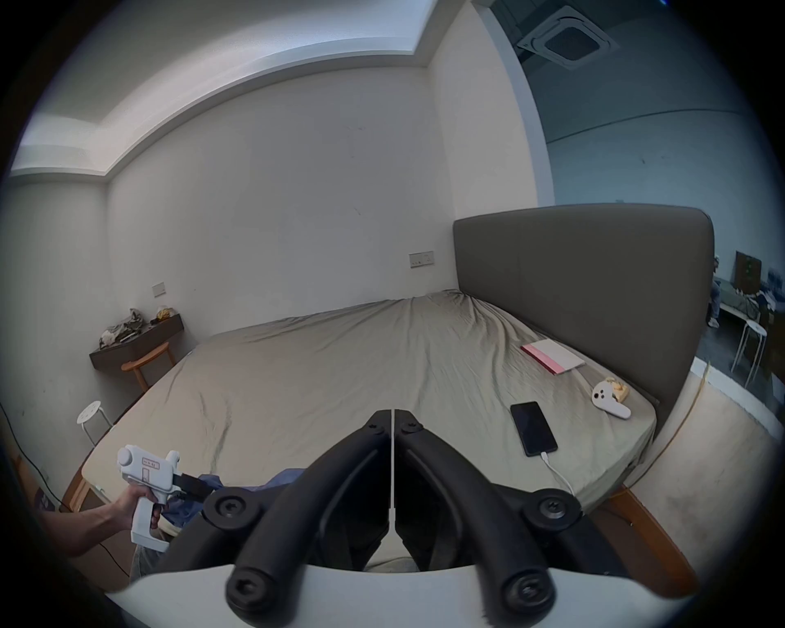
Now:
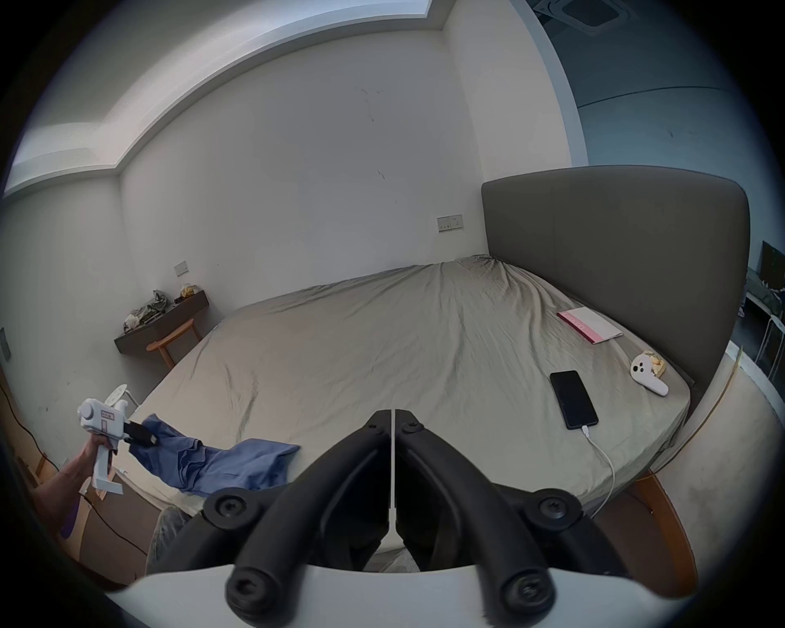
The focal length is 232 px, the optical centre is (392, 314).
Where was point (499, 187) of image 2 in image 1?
[469, 225]
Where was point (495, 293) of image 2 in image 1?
[461, 328]
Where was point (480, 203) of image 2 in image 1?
[451, 240]
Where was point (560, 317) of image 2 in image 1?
[523, 350]
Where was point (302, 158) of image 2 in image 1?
[282, 190]
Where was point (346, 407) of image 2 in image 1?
[316, 439]
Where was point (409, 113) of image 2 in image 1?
[386, 151]
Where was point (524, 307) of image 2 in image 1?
[489, 341]
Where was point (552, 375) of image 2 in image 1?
[512, 407]
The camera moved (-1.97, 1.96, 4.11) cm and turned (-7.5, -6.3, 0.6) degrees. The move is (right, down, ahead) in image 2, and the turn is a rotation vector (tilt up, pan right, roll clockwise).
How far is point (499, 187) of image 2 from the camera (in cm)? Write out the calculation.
Same point in image 1: (469, 225)
Lens distortion: too large to triangulate
Depth ≈ 108.4 cm
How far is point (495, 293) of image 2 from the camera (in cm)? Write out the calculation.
Same point in image 1: (461, 328)
Lens distortion: small
Corrected for the turn = (461, 328) rotated by (7.5, 6.3, -0.6) degrees = (490, 297)
Shift in x = 490 - 495 = -5 px, too small to triangulate
Depth ≈ 93.1 cm
